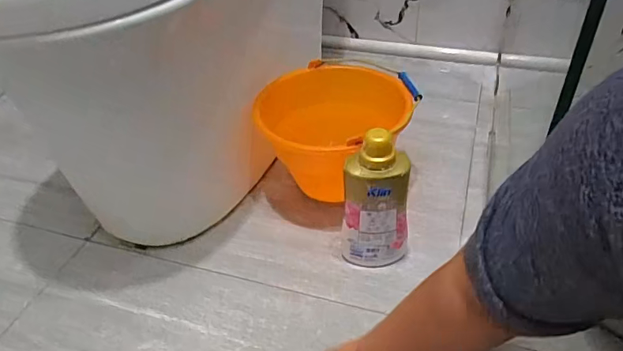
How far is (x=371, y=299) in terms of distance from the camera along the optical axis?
0.680m

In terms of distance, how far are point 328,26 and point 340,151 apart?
0.684 meters

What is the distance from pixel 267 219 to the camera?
81.4 cm

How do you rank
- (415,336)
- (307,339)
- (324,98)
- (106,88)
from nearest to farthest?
(415,336), (307,339), (106,88), (324,98)

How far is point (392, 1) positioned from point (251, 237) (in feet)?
2.508

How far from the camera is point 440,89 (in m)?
1.104

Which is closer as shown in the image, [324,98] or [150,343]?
[150,343]

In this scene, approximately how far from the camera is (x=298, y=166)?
0.715 metres

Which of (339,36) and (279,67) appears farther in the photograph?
(339,36)

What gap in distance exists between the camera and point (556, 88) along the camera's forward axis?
1.076 meters

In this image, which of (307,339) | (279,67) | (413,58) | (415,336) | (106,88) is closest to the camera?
(415,336)

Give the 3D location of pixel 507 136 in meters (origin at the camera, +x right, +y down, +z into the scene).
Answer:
(0.421, -0.084, 0.982)

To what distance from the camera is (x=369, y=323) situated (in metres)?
0.651

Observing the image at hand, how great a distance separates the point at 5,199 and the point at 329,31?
32.84 inches

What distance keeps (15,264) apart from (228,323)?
382 mm

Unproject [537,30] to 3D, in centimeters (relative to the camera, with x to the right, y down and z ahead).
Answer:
(54.1, -34.7, 109.1)

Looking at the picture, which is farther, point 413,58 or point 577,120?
point 413,58

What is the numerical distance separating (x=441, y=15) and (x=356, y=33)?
0.746ft

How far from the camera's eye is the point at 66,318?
2.279 ft

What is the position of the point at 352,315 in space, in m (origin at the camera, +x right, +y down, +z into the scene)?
(0.060, 0.199, 0.662)

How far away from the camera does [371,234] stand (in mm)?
676

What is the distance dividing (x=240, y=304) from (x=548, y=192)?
1.733 ft

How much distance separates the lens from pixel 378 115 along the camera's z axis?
2.938 ft
